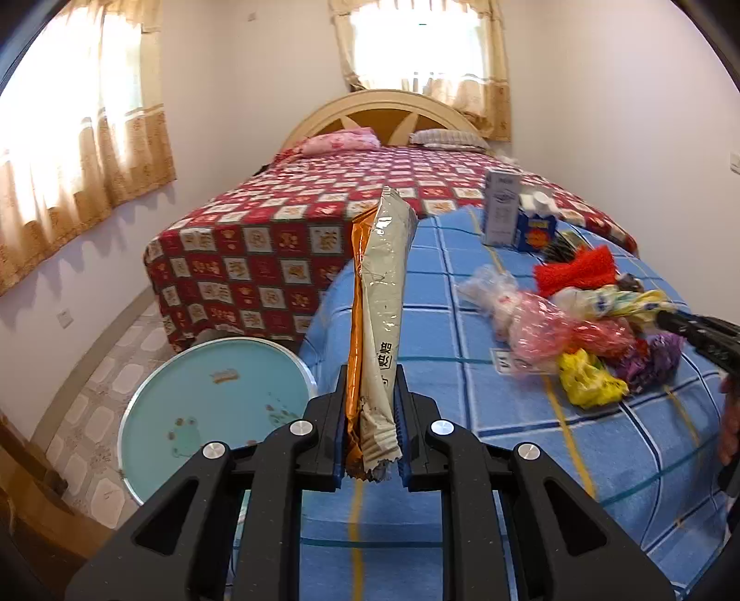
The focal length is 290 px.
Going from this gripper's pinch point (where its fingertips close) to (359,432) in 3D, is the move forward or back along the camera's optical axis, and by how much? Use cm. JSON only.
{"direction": "back", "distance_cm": 4.0}

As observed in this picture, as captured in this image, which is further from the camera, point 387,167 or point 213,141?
point 213,141

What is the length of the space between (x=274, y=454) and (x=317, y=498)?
15.7 centimetres

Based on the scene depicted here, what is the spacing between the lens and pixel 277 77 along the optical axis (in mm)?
1956

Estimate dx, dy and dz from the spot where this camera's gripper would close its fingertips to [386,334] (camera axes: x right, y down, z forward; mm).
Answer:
(6, -23, -23)

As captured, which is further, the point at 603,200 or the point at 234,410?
the point at 603,200

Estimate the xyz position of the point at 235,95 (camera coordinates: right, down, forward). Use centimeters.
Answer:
(-134.1, -207.7, 202.4)

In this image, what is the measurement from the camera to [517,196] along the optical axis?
0.397m

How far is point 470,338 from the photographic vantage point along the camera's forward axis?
10.44 inches

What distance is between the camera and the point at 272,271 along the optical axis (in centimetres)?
79.8

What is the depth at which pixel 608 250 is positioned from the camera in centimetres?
22.9

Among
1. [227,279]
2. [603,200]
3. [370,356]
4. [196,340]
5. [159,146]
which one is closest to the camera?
[370,356]

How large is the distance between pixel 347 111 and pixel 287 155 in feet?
2.364

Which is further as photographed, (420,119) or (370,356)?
(420,119)

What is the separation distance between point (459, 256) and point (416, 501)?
1.129 feet

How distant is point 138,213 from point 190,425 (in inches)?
72.63

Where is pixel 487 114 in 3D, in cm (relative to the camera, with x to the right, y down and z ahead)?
(105.9, -171.7, 200.3)

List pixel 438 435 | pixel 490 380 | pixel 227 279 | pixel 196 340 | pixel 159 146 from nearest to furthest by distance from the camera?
pixel 438 435, pixel 490 380, pixel 227 279, pixel 196 340, pixel 159 146

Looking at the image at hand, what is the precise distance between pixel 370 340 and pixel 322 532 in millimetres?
164

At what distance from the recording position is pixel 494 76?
177.2 centimetres

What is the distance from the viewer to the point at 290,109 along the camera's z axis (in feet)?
7.061

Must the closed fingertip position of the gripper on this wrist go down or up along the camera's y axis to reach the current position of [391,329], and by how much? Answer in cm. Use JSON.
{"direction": "up", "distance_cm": 2.5}

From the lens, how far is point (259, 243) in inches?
29.44

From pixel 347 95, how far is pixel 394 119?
1.585ft

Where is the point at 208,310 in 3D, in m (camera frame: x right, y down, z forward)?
(-0.590, 0.023, 0.925)

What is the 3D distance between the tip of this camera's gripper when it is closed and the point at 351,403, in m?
0.039

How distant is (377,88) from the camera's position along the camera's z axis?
78.44 inches
